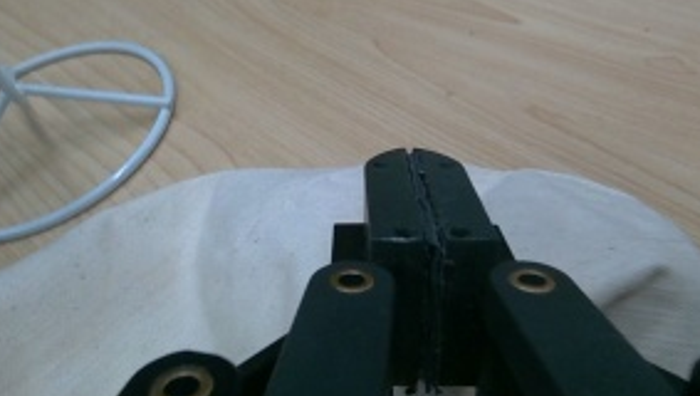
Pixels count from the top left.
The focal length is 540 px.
Measured from the camera, the cloth at (285, 228) is 159 millimeters away.
Measured from the camera, pixel (35, 201) is 246 millimeters away.
Measured from the camera, pixel (448, 233) is 83 millimeters away.
Measured from the camera, pixel (223, 271) is 170 millimeters away.
Measured from the camera, pixel (95, 219) is 191 millimeters away.
